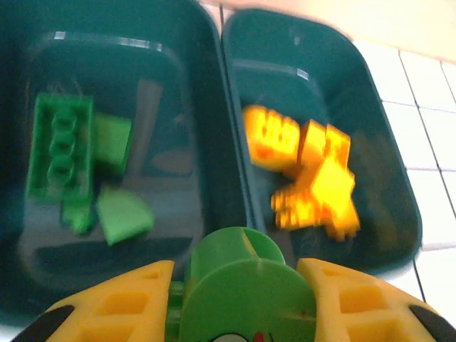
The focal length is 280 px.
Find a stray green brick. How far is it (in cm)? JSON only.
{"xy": [60, 165], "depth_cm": 16.5}
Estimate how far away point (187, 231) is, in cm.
23.1
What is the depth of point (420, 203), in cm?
34.6
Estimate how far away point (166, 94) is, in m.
0.266
